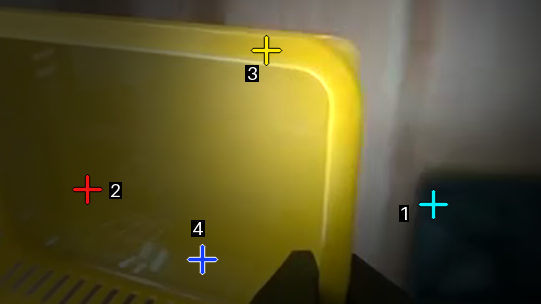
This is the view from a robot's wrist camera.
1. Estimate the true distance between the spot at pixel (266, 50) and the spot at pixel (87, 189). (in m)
Straight line: 0.117m.
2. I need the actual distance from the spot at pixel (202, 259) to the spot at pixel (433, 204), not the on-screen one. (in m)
0.166m or so.
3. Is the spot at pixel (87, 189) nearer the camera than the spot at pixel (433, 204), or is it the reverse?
The spot at pixel (87, 189), I think.
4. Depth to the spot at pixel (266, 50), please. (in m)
I'd estimate 0.084m.
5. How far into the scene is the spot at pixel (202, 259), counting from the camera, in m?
I'd say 0.175m.
